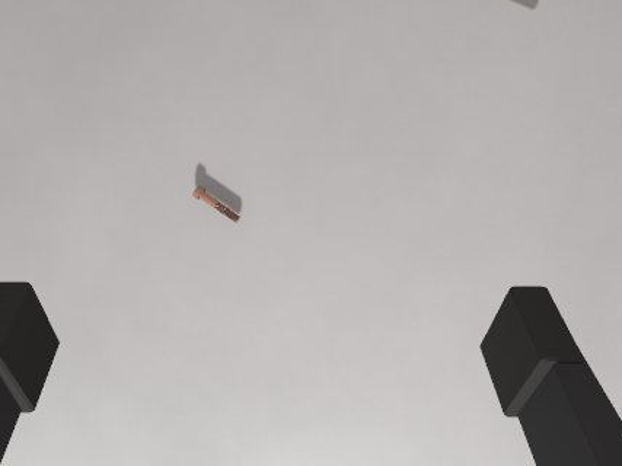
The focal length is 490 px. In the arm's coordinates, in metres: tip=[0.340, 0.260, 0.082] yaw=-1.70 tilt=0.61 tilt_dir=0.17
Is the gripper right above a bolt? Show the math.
Bolt: pixel (214, 204)
Going straight down, the gripper lands at: (304, 254)
Error right in the picture ≈ -0.031 m
Error up in the picture ≈ 0.017 m
Picture right, in the arm's axes = (cos(yaw), sin(yaw)) = (cos(-1.70), sin(-1.70)) = (-0.129, -0.992)
Picture up, in the arm's axes = (-sin(yaw), cos(yaw)) = (0.992, -0.129)
Move = error right · picture right + error up · picture up = -0.031 · (-0.129, -0.992) + 0.017 · (0.992, -0.129) = (0.021, 0.029) m
New position = tip + move = (0.340, 0.260) + (0.021, 0.029) = (0.361, 0.289) m
Distance to move = √(0.021² + 0.029²) = 0.036 m
Lined up (within 0.02 m)? 0.036 ≥ 0.02, so no
